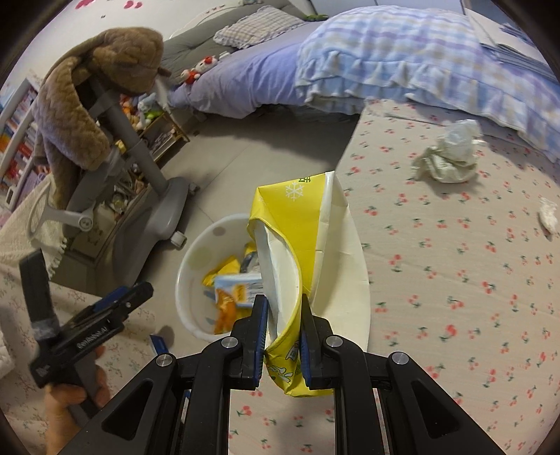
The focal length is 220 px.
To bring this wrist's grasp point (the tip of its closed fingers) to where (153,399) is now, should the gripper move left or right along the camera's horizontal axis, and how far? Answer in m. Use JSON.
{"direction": "left", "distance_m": 0.039}

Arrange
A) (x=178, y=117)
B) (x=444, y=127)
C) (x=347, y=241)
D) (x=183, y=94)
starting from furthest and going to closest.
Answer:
(x=178, y=117), (x=183, y=94), (x=444, y=127), (x=347, y=241)

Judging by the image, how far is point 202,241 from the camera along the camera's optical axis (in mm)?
335

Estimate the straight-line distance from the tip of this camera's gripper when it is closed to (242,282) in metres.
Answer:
0.17

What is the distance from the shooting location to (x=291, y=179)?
0.75m

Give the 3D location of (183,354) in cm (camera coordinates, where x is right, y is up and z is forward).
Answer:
(-32.5, -35.8, 59.5)

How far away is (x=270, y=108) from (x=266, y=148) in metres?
0.34

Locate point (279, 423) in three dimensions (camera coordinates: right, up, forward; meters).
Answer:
(-0.002, -0.174, 0.160)

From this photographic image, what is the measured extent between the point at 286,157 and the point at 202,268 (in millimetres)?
632

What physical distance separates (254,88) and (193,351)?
0.93 metres

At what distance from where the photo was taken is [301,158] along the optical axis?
780mm

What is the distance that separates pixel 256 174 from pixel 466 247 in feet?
2.61

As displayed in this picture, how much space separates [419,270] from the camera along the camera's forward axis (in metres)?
0.18

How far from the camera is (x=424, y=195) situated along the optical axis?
20.8 centimetres

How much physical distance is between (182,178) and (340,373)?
1051 mm

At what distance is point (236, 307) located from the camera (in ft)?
0.95

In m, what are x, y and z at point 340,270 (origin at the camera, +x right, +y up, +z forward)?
(0.034, -0.014, 0.121)

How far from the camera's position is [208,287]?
1.199 feet

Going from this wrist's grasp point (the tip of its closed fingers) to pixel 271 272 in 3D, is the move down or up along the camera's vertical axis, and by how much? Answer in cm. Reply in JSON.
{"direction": "up", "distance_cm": 2.3}

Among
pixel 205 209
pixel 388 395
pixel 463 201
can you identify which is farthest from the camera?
pixel 205 209

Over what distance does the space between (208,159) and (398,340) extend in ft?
3.94

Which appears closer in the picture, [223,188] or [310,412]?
[310,412]

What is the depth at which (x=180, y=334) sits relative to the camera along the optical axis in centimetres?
63.5

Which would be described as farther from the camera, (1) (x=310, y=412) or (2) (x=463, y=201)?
(2) (x=463, y=201)

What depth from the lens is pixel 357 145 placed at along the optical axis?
0.28 meters

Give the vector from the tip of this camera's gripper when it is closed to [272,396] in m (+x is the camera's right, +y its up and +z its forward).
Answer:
(-0.011, -0.112, 0.048)

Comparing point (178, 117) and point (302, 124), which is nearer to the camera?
point (302, 124)
